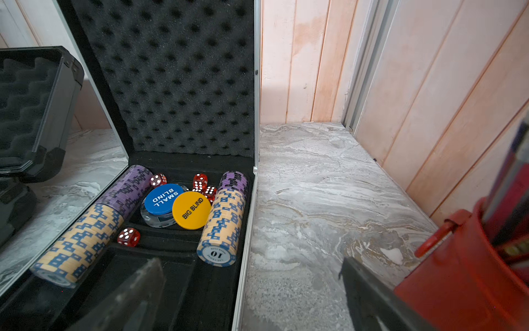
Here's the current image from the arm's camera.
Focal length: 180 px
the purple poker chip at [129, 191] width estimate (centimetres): 4.0
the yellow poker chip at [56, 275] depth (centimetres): 16.4
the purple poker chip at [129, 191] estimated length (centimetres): 6.4
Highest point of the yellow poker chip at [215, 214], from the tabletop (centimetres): 4.6
